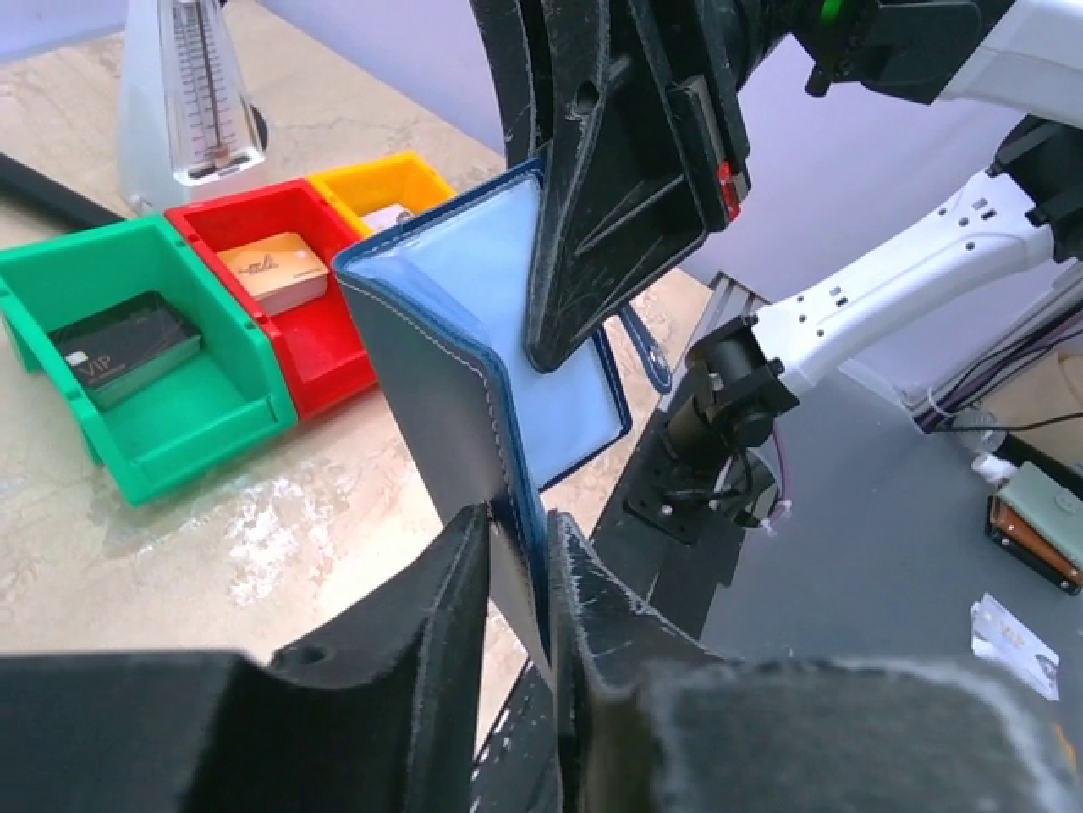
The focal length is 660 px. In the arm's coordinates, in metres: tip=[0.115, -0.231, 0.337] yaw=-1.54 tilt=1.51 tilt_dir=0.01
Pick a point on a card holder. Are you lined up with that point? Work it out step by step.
Card holder: pixel (498, 431)
Where the gripper would land if lowered vertically: (515, 520)
Error right in the picture ≈ -0.011 m
Error up in the picture ≈ 0.006 m
Picture right, in the arm's axes = (cos(yaw), sin(yaw)) = (cos(-1.54), sin(-1.54)) = (0.031, -1.000)
Picture up, in the arm's axes = (-sin(yaw), cos(yaw)) = (1.000, 0.031)
Move = error right * picture right + error up * picture up = -0.011 * (0.031, -1.000) + 0.006 * (1.000, 0.031) = (0.006, 0.011) m
New position = tip + move = (0.115, -0.231) + (0.006, 0.011) = (0.121, -0.220) m
Length of the move = sqrt(0.006^2 + 0.011^2) = 0.013 m
Lined up (within 0.02 m)? 0.013 < 0.02, so yes
